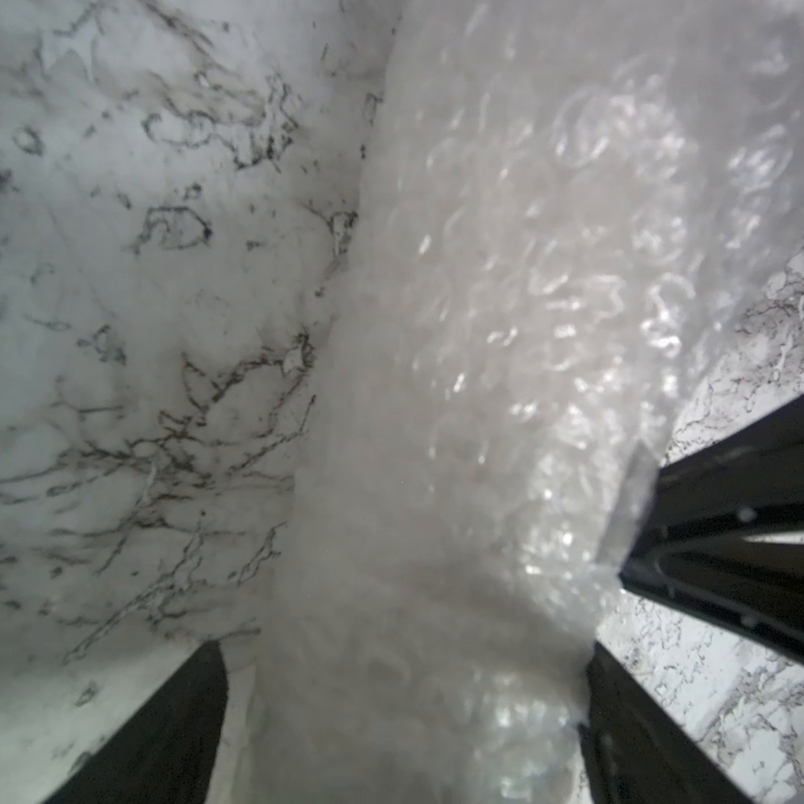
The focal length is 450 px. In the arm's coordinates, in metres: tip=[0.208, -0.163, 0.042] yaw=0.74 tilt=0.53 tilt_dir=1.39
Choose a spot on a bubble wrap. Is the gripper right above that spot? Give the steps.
Bubble wrap: at (606, 146)
Going straight down, the gripper lands at: (338, 586)
Offset right in the picture ≈ 0.024 m
Offset up in the picture ≈ 0.090 m
Picture right, in the arm's axes = (cos(yaw), sin(yaw)) = (cos(0.74), sin(0.74)) = (0.738, 0.674)
Picture up, in the arm's axes = (-sin(yaw), cos(yaw)) = (-0.674, 0.738)
Move = offset right × picture right + offset up × picture up = 0.024 × (0.738, 0.674) + 0.090 × (-0.674, 0.738) = (-0.043, 0.083) m
New position = tip + move = (0.208, -0.163) + (-0.043, 0.083) = (0.165, -0.080) m
Length of the move = √((-0.043)² + 0.083²) = 0.093 m
Lined up (within 0.02 m)? 0.093 ≥ 0.02, so no
